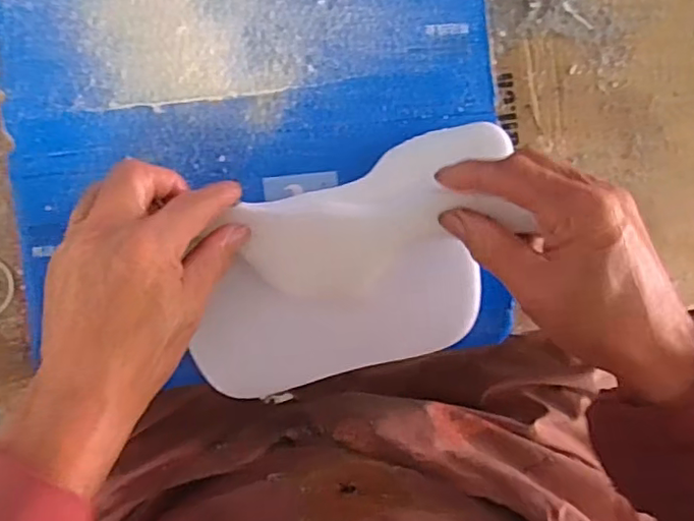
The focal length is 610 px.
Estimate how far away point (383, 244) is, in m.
0.359
